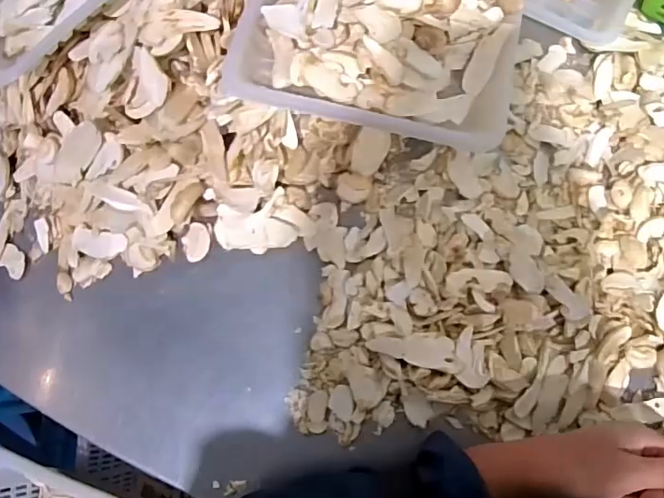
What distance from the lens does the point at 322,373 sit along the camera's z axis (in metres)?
0.413

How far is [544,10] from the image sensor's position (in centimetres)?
46.7

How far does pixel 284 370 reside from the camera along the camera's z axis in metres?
0.424

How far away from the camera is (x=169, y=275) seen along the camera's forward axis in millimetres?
451

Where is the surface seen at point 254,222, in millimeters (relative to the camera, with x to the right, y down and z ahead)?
(-60, -20, 437)

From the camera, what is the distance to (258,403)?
422mm

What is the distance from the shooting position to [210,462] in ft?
1.371

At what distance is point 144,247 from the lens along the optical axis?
1.457 ft

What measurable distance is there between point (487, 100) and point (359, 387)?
230mm

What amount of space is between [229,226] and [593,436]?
30.3cm

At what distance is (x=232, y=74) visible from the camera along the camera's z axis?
0.387m

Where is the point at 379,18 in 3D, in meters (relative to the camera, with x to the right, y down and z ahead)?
(0.024, -0.156, 0.369)

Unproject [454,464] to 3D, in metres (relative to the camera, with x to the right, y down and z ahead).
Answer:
(0.069, 0.130, 0.323)

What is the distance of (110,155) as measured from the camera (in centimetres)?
42.3

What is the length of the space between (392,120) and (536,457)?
0.244m
